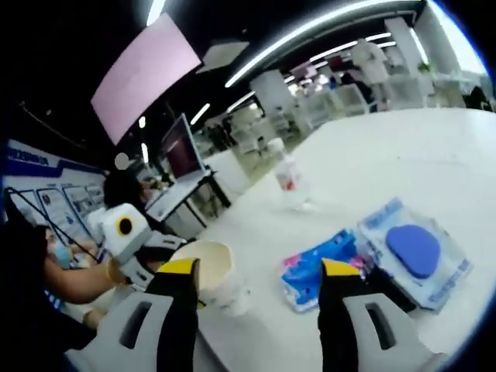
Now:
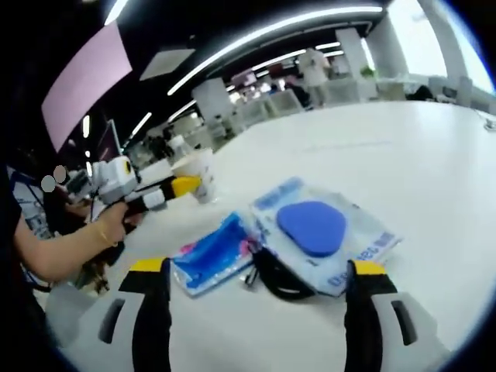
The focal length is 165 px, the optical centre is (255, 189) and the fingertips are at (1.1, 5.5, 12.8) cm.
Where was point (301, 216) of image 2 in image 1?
[407, 240]
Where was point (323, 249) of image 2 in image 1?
[425, 271]
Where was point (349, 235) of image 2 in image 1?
[441, 260]
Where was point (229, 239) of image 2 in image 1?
[340, 257]
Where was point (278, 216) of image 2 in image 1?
[387, 238]
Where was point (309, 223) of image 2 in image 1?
[414, 247]
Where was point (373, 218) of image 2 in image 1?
[457, 245]
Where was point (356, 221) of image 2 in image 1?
[446, 247]
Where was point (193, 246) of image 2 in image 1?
[298, 260]
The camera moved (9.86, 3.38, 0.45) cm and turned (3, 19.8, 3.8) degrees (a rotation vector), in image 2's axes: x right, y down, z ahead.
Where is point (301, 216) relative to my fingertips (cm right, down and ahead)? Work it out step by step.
Same point in image 1: (407, 240)
Lens distortion: too large to triangulate
Depth: about 20.7 cm
Right of the camera: about 6.0 cm
Down from the camera: about 3.6 cm
Offset = (right, down, depth) - fingertips = (6.0, 3.6, 20.7) - (1.1, 5.5, 12.8) = (4.9, -1.9, 7.9) cm
Would the fingertips close on that exact spot? no
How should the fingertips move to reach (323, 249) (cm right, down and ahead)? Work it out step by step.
Same point in image 1: (425, 271)
Lens distortion: too large to triangulate
Depth: about 14.6 cm
Right of the camera: about 6.7 cm
Down from the camera: about 6.0 cm
Offset = (right, down, depth) - fingertips = (6.7, 6.0, 14.6) - (1.1, 5.5, 12.8) = (5.6, 0.5, 1.8) cm
Would the fingertips close on that exact spot? no
